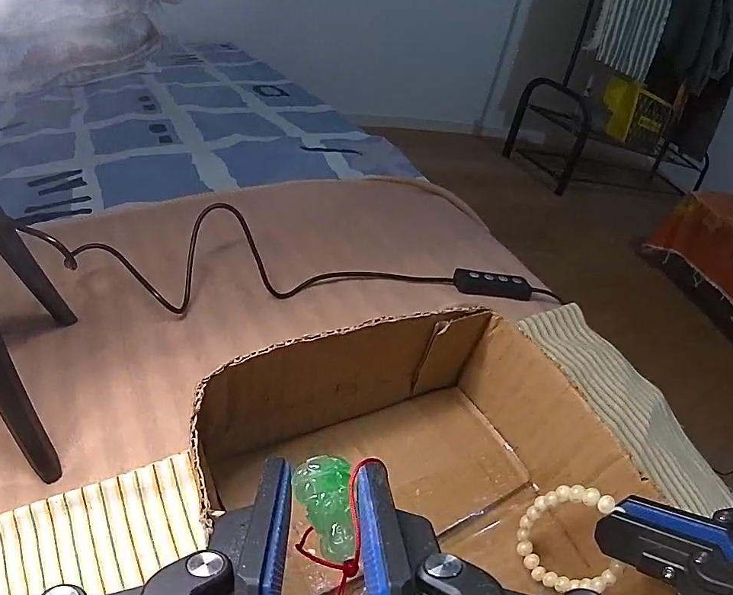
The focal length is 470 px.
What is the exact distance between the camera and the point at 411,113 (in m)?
1.79

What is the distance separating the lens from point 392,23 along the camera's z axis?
1.49m

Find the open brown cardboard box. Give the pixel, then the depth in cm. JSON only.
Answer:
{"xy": [343, 363], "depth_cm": 21.5}

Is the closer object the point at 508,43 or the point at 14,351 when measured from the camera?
the point at 14,351

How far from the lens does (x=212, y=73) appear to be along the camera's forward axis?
878 mm

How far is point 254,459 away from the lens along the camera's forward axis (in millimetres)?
207

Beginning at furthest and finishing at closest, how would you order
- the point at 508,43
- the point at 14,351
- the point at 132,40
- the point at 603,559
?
the point at 508,43, the point at 132,40, the point at 14,351, the point at 603,559

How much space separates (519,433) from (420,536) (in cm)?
17.5

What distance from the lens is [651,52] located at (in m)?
1.54

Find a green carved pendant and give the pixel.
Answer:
(321, 506)

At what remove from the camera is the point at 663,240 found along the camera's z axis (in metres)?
1.35

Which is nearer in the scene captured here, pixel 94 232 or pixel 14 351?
pixel 14 351

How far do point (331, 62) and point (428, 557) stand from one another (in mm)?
1674

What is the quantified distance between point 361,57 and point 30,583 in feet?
5.63

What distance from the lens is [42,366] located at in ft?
0.76

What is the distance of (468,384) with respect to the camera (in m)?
0.27

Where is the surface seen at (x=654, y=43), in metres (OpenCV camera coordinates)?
(1.248, -1.120, 1.513)

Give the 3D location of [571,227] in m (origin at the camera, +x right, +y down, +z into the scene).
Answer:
(0.664, -0.240, 1.417)

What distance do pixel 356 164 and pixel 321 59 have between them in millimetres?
1133
